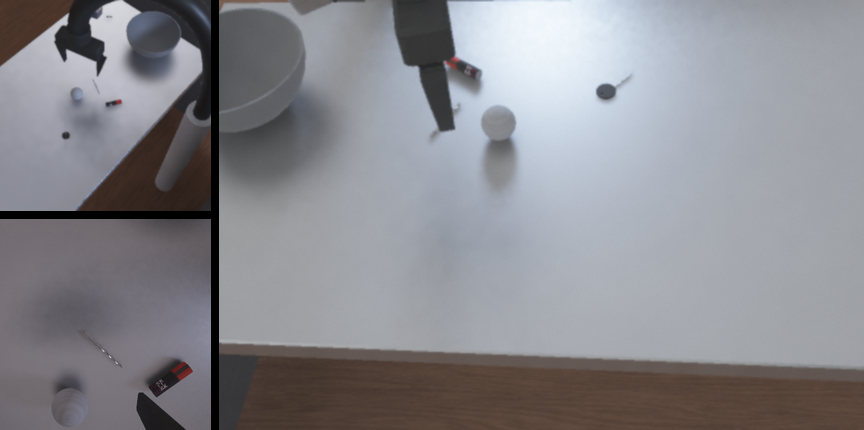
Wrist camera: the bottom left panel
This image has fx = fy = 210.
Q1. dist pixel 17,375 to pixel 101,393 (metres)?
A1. 0.100 metres

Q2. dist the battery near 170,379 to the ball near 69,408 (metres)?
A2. 0.117 metres

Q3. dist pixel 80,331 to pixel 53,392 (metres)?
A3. 0.081 metres

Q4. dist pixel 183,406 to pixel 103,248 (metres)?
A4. 0.212 metres

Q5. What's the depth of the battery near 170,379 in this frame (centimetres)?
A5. 24.6 centimetres

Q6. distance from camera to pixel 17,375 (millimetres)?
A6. 228 millimetres

